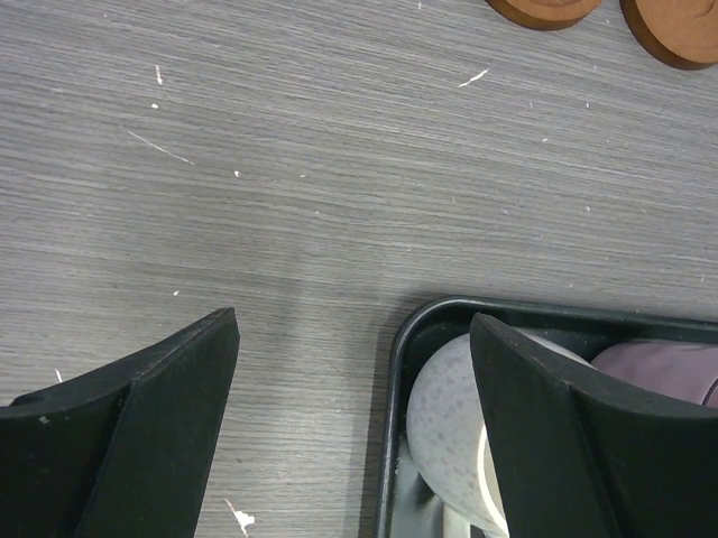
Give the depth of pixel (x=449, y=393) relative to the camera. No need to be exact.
Approximately 8 inches.
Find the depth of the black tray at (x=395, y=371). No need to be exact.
Approximately 9 inches.
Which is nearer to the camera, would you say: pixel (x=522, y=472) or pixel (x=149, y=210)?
Pixel (x=522, y=472).
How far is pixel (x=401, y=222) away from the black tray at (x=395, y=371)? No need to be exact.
Approximately 3 inches.
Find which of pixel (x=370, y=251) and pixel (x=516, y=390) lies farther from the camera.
Pixel (x=370, y=251).
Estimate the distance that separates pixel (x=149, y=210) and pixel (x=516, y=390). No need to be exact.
Approximately 8 inches.
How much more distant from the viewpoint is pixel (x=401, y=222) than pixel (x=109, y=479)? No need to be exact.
Approximately 7 inches.
